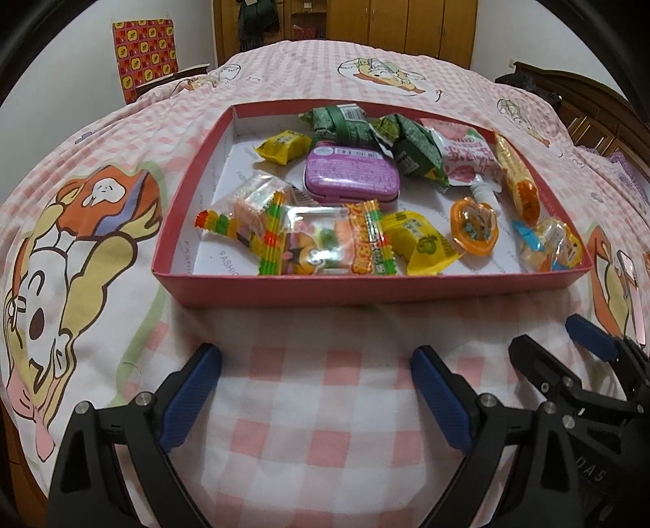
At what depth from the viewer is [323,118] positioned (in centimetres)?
15.3

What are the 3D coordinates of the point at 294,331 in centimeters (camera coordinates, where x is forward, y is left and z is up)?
(10.8, 0.9, -2.4)

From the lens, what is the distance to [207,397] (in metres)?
0.089

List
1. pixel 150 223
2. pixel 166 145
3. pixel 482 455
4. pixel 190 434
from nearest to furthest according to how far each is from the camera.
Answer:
pixel 482 455 < pixel 190 434 < pixel 150 223 < pixel 166 145

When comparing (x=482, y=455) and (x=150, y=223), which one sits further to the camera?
(x=150, y=223)

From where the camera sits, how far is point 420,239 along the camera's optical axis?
0.112m

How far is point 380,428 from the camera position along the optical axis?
0.088 meters

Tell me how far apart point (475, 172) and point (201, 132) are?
0.236 meters

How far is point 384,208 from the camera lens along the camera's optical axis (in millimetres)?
139

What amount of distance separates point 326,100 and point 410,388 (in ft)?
0.714

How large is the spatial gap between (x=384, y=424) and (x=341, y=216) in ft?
0.307

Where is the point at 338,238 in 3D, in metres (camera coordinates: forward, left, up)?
(0.106, -0.010, 0.017)

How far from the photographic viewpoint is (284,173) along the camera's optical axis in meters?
0.158

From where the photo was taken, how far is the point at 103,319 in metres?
0.100

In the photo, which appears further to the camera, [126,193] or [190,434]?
[126,193]

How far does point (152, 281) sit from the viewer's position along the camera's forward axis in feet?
0.388

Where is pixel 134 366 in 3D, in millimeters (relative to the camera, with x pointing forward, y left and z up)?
(92, 87, -43)

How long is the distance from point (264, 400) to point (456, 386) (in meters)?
0.076

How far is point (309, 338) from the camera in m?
0.108

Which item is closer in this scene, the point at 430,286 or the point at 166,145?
the point at 430,286

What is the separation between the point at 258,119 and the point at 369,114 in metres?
0.098

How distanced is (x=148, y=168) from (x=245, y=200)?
0.366ft

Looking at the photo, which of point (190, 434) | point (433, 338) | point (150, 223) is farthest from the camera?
point (150, 223)
